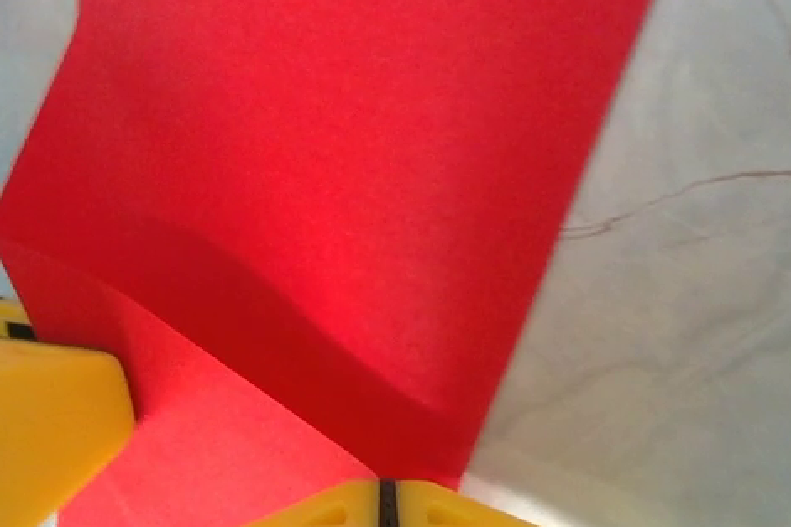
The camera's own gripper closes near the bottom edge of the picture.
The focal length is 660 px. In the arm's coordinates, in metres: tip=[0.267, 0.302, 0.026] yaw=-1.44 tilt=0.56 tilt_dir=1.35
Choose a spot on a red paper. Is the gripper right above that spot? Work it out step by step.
Red paper: at (309, 141)
Where the gripper would land: (432, 466)
Gap right in the image ≈ -0.021 m
Gap up in the image ≈ 0.050 m
Image right, in the arm's axes = (cos(yaw), sin(yaw)) = (cos(-1.44), sin(-1.44)) = (0.130, -0.991)
Image up, in the arm's axes = (-sin(yaw), cos(yaw)) = (0.991, 0.130)
Move = gap right × image right + gap up × image up = -0.021 × (0.130, -0.991) + 0.050 × (0.991, 0.130) = (0.047, 0.027) m
Target = tip + move = (0.267, 0.302) + (0.047, 0.027) = (0.314, 0.329) m
Length of the move = √(0.047² + 0.027²) = 0.054 m
Lined up (within 0.02 m)? 0.054 ≥ 0.02, so no
